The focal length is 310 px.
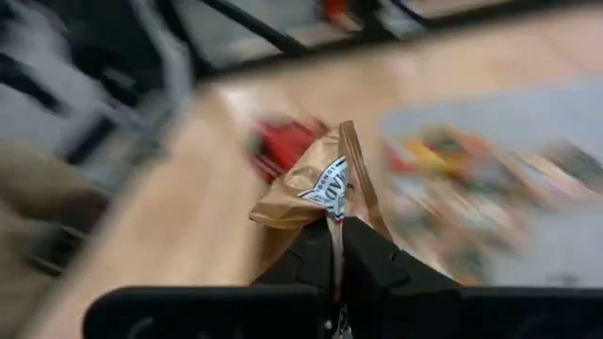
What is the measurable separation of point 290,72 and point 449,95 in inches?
12.67

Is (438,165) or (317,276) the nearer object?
(317,276)

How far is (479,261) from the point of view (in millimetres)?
236

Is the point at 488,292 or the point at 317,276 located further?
the point at 317,276

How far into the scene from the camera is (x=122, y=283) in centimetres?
33.0

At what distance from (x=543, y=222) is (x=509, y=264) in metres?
0.051

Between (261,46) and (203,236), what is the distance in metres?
0.451

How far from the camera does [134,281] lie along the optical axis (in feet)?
1.078

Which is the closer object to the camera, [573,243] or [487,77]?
[573,243]

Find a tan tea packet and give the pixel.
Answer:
(316, 179)

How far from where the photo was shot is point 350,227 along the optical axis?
9.1 centimetres

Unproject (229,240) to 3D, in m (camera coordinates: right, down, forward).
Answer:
(-0.080, 0.076, 0.331)

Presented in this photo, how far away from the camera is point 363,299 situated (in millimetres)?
73

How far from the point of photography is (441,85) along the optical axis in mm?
426

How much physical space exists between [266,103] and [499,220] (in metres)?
0.403

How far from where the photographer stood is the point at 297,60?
24.06 inches

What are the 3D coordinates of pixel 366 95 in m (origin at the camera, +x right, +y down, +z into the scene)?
(0.096, -0.115, 0.464)

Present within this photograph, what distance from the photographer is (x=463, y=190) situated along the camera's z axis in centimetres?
28.6
